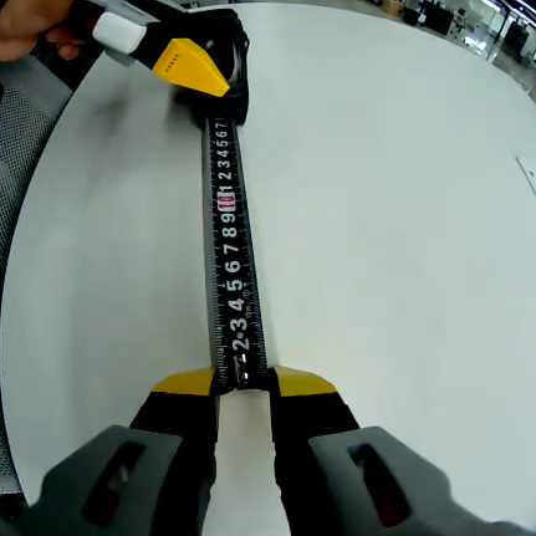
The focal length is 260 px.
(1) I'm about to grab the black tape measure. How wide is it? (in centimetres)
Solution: 2.3cm
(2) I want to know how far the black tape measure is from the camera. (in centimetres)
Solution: 12.7cm
